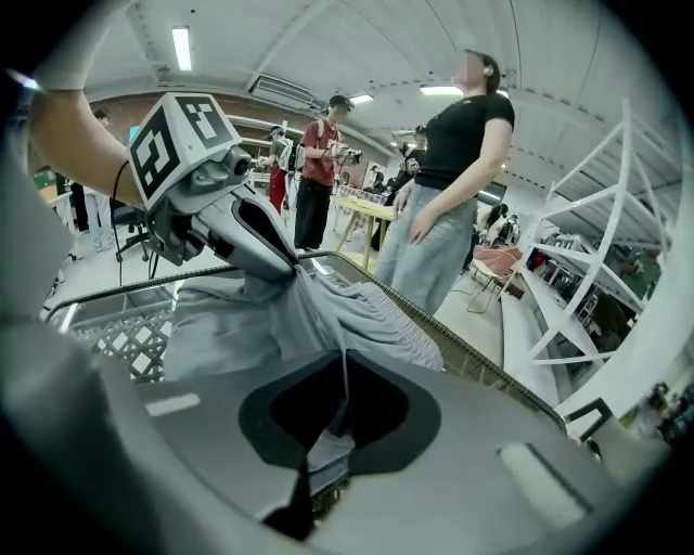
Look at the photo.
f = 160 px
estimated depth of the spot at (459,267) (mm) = 560
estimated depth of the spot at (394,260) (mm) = 731
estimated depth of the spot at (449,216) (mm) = 485
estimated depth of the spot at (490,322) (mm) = 1443
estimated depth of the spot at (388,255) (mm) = 743
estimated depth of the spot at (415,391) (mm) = 62
